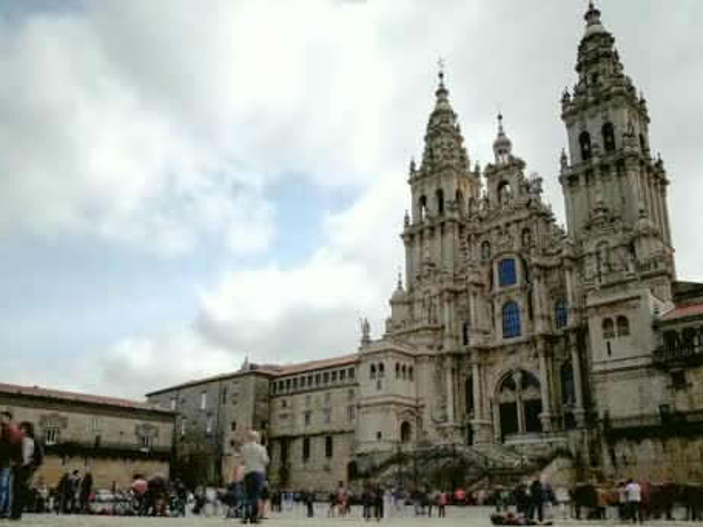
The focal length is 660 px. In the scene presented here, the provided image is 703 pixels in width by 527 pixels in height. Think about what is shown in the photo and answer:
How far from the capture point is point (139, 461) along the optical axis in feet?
178

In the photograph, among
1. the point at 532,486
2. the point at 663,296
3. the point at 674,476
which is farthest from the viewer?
the point at 663,296

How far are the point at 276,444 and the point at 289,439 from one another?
176cm

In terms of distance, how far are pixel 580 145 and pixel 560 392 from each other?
20.1 meters

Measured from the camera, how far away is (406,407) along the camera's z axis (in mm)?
53947

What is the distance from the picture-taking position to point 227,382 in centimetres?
6381

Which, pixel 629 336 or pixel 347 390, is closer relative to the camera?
pixel 629 336

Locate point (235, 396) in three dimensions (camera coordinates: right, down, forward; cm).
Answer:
(-1094, 1255, 6252)

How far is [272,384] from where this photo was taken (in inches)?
2516

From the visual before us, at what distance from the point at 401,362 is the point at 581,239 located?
17.3 meters

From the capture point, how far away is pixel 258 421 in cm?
6157

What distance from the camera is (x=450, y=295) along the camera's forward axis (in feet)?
188

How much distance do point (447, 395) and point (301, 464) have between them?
14884mm

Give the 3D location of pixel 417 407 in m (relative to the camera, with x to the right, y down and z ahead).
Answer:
(5.46, 12.00, 55.22)

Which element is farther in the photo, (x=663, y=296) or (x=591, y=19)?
(x=591, y=19)

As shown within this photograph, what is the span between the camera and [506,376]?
174 feet

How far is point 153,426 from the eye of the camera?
5683cm

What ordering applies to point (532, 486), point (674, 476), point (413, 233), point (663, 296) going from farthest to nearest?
point (413, 233)
point (663, 296)
point (674, 476)
point (532, 486)

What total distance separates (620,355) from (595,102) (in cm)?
2250

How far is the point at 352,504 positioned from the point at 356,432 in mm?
10417

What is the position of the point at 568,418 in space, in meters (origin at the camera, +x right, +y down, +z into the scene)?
(15.76, 11.27, 48.21)

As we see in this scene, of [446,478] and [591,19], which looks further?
[591,19]

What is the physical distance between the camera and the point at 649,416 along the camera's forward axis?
39.1 m
